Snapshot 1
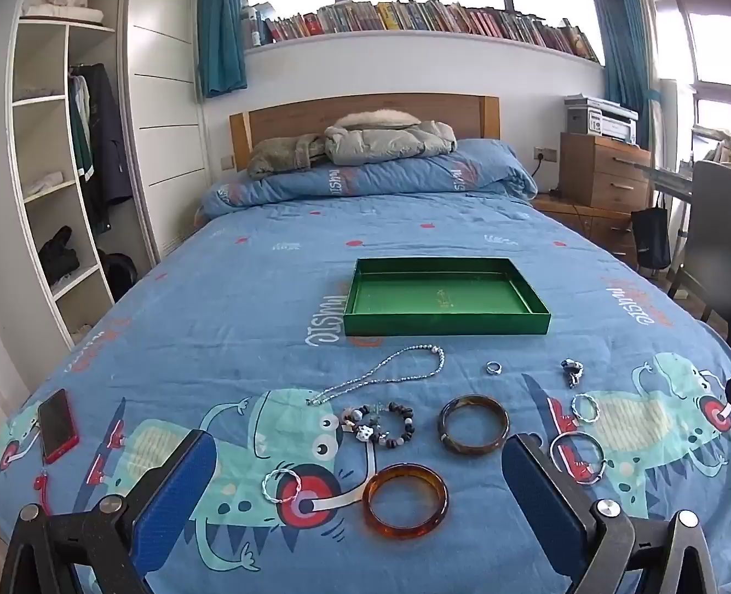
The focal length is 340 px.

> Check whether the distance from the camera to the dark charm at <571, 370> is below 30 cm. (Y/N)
N
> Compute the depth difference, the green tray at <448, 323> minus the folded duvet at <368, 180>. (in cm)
-96.4 cm
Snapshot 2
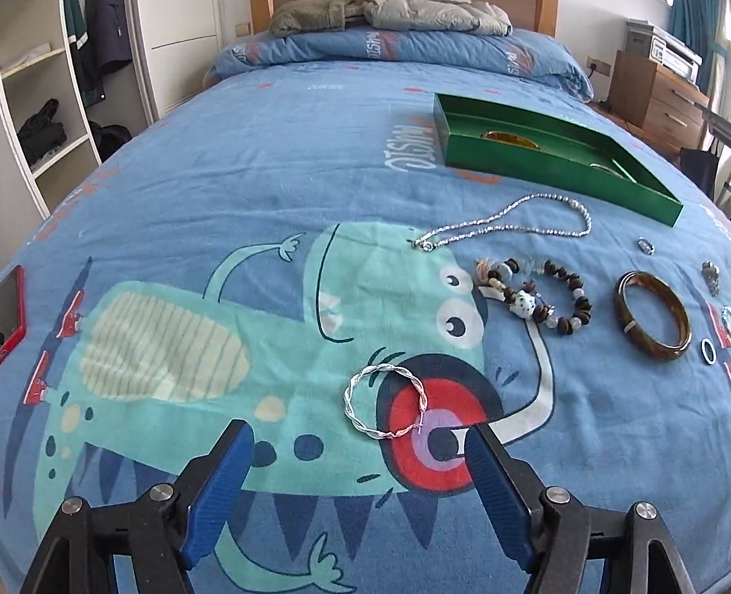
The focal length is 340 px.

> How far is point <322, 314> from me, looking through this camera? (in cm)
18.6 cm
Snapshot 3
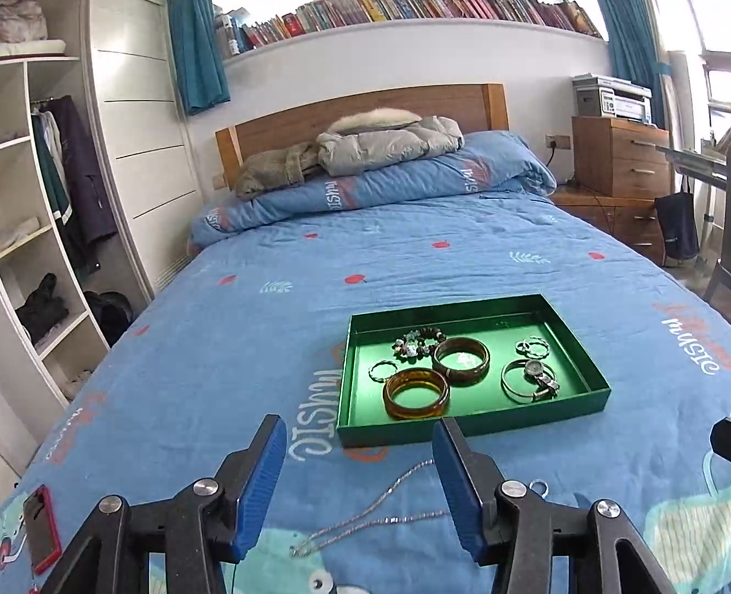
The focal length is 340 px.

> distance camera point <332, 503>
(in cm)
27.1 cm
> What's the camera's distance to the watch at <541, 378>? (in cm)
34.8 cm
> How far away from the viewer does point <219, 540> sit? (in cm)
5.7 cm
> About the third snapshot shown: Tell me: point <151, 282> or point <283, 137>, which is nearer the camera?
Point <151, 282>
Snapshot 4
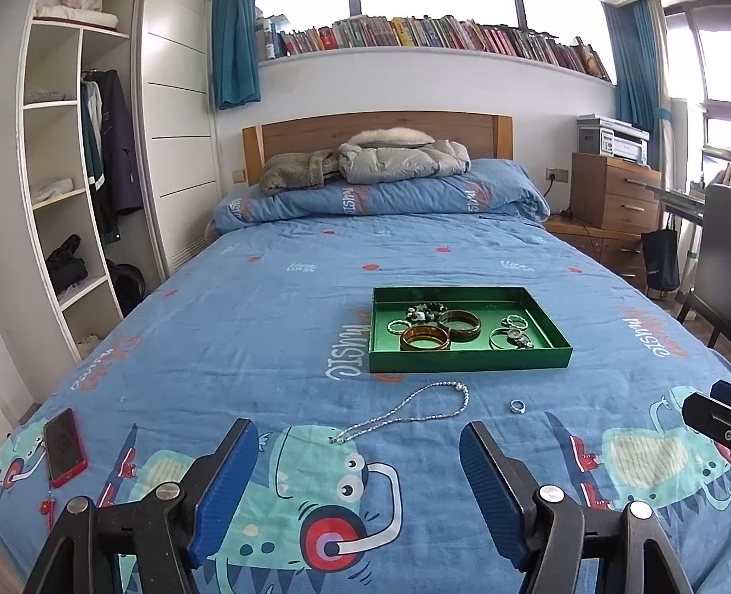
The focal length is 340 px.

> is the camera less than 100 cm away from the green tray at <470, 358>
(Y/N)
Y
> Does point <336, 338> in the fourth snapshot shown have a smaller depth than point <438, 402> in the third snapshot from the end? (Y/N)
N
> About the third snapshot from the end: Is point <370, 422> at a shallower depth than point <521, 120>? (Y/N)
Y
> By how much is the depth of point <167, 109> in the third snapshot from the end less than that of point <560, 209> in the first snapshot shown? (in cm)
46.9 cm
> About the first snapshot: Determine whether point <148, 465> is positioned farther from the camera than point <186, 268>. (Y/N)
N
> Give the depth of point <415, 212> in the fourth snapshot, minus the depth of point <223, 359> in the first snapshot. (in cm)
97.9 cm
